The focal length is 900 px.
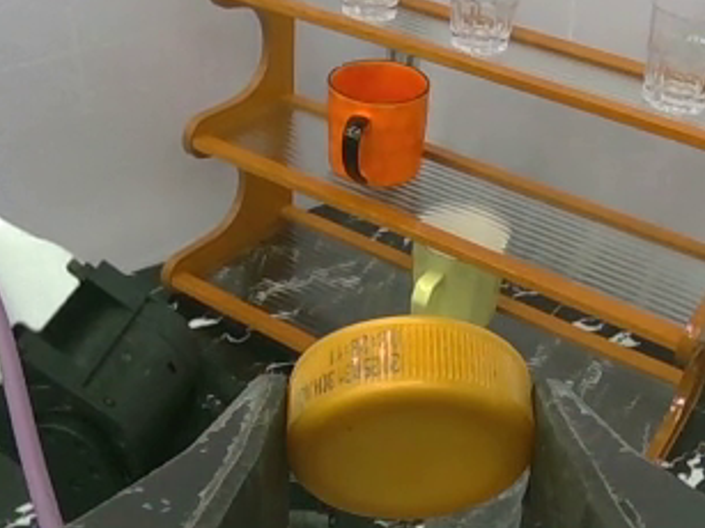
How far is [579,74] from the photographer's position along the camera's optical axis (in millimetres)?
688

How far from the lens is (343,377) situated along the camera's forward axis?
0.13 meters

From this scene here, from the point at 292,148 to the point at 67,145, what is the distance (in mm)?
219

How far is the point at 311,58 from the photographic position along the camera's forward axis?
3.057 ft

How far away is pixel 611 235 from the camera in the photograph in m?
0.76

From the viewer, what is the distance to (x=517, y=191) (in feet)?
2.63

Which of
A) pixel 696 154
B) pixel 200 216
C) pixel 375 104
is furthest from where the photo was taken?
pixel 200 216

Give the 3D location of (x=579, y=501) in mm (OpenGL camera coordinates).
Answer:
(23, -24, -89)

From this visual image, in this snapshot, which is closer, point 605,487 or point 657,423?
point 605,487

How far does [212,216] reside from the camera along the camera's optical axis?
1051 mm

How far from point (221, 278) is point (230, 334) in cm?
8.7

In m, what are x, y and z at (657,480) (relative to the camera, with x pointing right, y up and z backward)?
(0.033, -0.023, -0.094)

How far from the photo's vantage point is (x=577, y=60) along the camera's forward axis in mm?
710

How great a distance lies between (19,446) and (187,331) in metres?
0.09

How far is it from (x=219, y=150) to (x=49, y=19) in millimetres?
190

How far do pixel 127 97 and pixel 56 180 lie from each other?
0.11 meters

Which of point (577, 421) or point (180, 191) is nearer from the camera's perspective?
point (577, 421)

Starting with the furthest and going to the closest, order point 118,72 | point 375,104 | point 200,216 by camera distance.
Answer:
point 200,216
point 118,72
point 375,104

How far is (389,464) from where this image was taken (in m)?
0.13

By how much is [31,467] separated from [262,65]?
0.63 metres

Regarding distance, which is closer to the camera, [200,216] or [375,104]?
[375,104]

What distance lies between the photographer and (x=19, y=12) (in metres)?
0.81

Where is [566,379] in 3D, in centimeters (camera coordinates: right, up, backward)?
(19.9, -10.8, -82.4)
